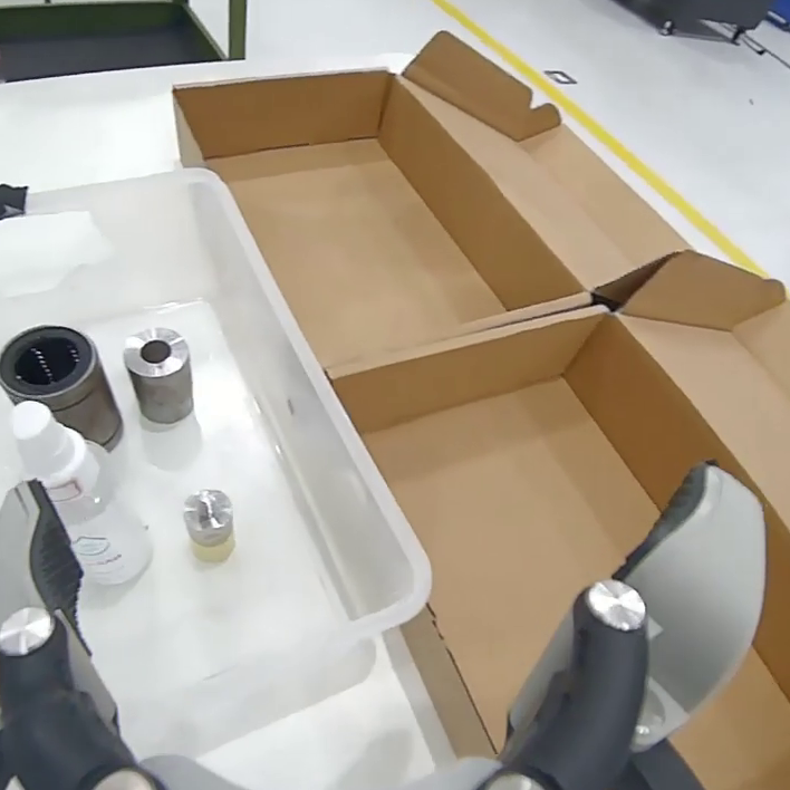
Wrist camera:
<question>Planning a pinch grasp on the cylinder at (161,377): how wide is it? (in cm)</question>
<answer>About 3.6cm.</answer>
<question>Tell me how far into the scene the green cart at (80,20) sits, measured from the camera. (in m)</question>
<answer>About 0.965m.</answer>
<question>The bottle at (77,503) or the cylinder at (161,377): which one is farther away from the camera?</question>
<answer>The cylinder.</answer>
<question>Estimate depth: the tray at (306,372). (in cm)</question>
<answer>About 26.5cm.</answer>
